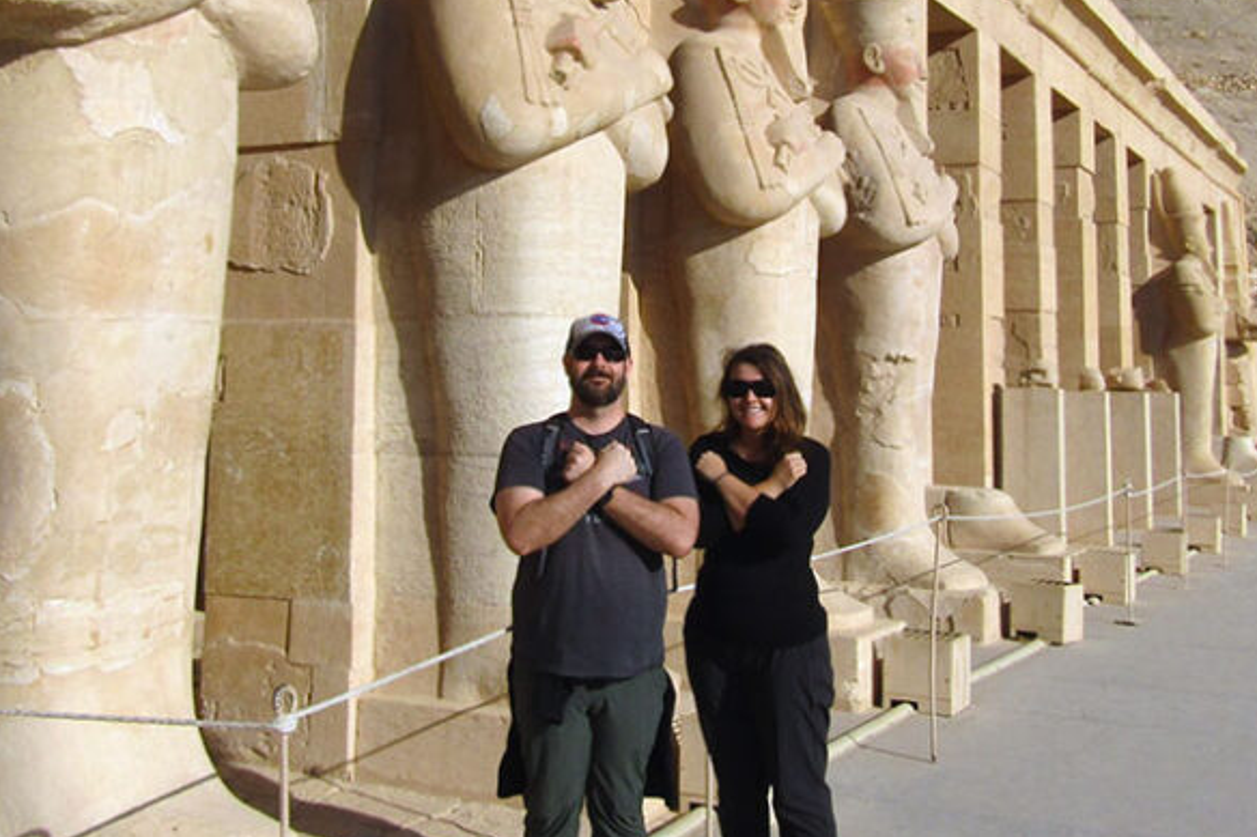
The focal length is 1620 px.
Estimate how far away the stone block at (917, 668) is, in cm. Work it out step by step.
Edges: (880, 671), (972, 671)
Actual span ≈ 31.0 cm
Apparent span = 972 − 880 = 92 px
Distance from the camera = focal length × actual span / apparent span = 1620 × 31.0 / 92 = 545.9 cm
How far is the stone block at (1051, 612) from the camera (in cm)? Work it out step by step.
Edges: (1008, 611), (1085, 611)
Actual span ≈ 33.3 cm
Apparent span = 1085 − 1008 = 77 px
Distance from the camera = focal length × actual span / apparent span = 1620 × 33.3 / 77 = 700.6 cm
